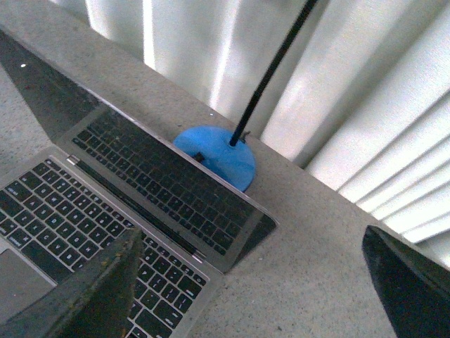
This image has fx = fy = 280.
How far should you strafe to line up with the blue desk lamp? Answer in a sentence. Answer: The left-right offset of the blue desk lamp with respect to the end effector is 0.7 inches left.
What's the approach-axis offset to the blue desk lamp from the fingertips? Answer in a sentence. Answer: The fingertips would draw even with the blue desk lamp after a forward move of 12.7 inches.
